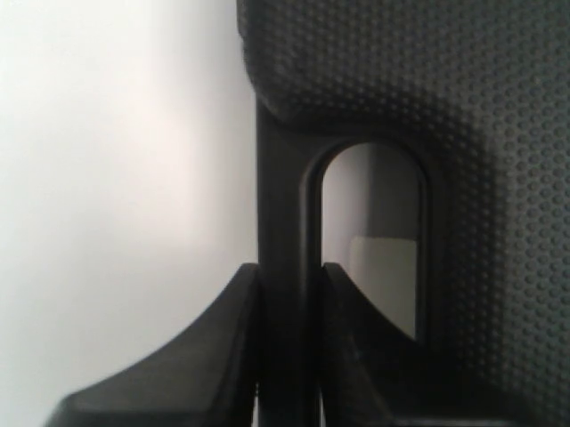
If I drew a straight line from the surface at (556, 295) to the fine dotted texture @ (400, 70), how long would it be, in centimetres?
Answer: 5.0
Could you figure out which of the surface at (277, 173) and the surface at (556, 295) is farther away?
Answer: surface at (277, 173)
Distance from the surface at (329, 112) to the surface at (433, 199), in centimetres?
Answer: 2.8
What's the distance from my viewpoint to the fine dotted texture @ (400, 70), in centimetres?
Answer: 8.2
